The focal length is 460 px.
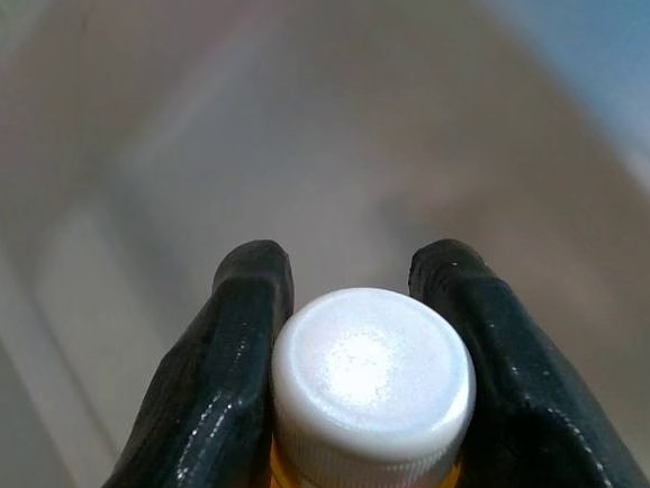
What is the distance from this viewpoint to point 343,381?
6.1 centimetres

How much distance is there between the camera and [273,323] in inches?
2.74

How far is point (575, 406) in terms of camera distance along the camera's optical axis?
5.7 cm

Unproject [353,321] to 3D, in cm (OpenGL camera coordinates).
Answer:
(0.4, -1.1, -6.7)

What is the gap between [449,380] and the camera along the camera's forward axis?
0.200ft

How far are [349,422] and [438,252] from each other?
44 millimetres

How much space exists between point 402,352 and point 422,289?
28mm

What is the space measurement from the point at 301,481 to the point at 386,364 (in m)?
0.020

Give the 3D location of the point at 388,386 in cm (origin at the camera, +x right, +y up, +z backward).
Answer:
(0.8, -1.9, -6.1)

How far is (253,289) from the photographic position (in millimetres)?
73

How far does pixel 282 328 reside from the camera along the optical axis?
0.068 m

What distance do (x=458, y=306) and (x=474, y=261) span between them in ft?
0.048

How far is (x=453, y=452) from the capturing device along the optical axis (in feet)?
0.201

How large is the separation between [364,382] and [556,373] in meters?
0.025

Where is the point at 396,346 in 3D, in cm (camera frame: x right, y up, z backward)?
(1.0, -1.4, -6.4)

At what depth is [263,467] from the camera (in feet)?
0.209

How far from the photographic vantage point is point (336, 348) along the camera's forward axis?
2.51 inches
